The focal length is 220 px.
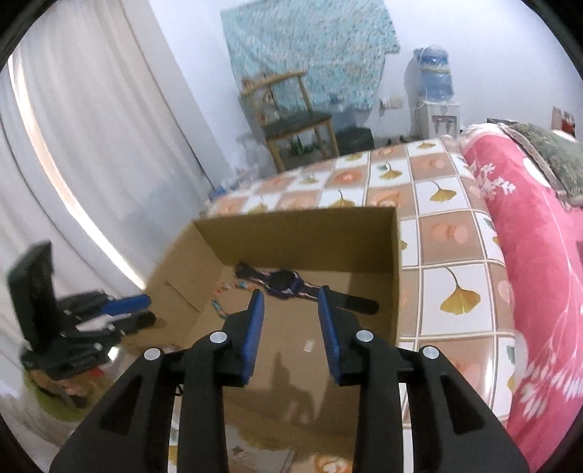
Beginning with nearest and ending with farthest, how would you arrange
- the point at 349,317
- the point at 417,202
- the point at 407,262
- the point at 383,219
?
the point at 349,317 → the point at 383,219 → the point at 407,262 → the point at 417,202

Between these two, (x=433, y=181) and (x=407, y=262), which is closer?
(x=407, y=262)

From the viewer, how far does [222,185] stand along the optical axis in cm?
176.5

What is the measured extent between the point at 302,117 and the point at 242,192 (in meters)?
0.937

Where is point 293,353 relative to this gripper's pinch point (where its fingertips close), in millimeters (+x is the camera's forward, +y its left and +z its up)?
(116, -5, -100)

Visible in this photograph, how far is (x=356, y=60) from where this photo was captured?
3.886 feet

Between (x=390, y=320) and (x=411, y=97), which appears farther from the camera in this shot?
(x=411, y=97)

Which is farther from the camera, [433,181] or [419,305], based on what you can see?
[433,181]

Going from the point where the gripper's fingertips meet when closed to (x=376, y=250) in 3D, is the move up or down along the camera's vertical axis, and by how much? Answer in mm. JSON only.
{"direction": "up", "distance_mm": 25}

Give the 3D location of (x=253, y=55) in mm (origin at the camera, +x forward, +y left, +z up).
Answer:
(1347, 287, 1506)

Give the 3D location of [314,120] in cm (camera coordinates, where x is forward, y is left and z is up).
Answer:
(111.9, -14.3, 67.1)

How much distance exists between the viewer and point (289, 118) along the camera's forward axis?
51.88 inches

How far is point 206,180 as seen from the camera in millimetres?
1740

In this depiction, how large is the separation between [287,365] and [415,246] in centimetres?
23.6

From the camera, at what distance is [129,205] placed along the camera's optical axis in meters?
1.127

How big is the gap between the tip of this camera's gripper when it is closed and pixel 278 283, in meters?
0.185

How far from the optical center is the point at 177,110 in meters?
1.311

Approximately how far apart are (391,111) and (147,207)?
1897mm

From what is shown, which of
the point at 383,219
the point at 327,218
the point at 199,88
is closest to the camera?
the point at 383,219

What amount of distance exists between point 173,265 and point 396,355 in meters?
0.313

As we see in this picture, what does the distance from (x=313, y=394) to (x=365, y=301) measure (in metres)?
0.129

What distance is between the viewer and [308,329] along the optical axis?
26.3 cm

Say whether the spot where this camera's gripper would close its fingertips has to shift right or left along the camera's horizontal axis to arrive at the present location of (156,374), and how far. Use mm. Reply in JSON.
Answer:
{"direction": "left", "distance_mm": 44}

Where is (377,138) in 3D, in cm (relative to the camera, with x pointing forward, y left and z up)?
(158.3, -71.9, 83.0)

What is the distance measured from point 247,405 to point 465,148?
67.8 centimetres

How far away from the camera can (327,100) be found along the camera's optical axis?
1.481m

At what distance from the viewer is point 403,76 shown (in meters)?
1.152
